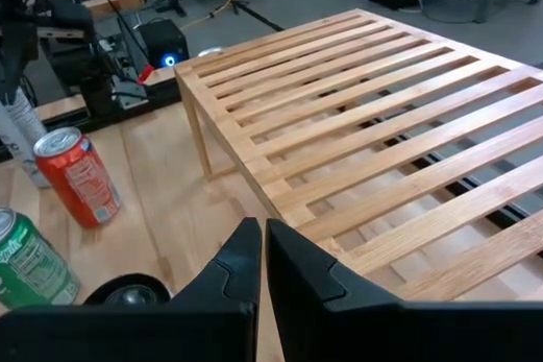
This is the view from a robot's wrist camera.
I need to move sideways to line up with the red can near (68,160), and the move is 20 cm left.
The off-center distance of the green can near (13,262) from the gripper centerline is 21 cm left.
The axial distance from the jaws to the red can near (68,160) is 27 cm.
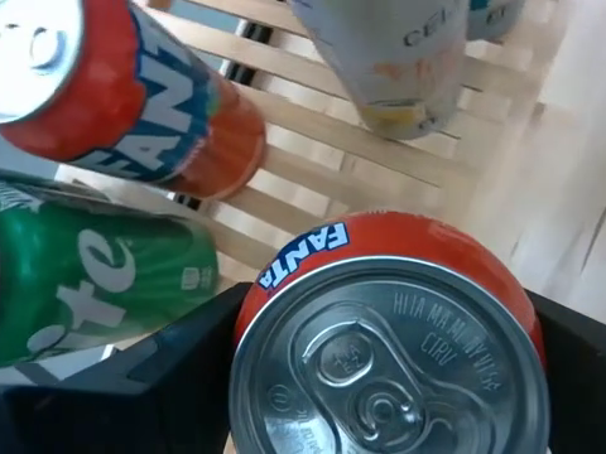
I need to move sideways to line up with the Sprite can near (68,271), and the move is 10 cm left.
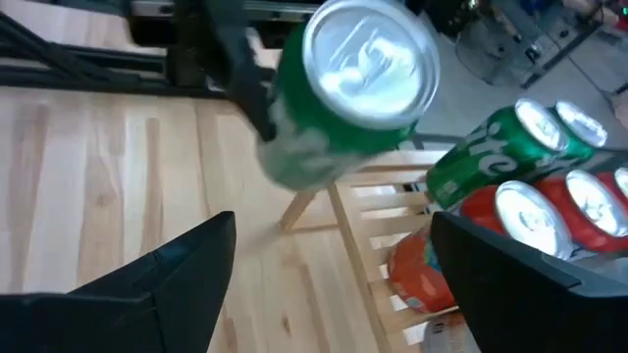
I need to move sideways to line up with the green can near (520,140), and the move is 16 cm right.
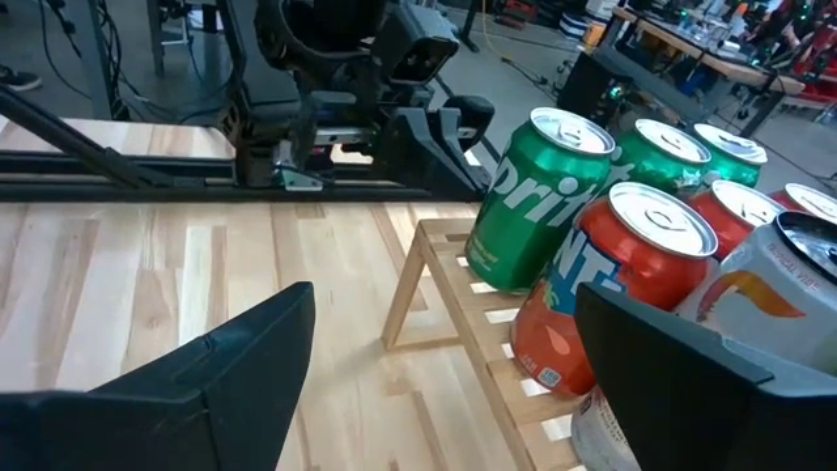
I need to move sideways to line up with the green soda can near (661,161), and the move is 15 cm right.
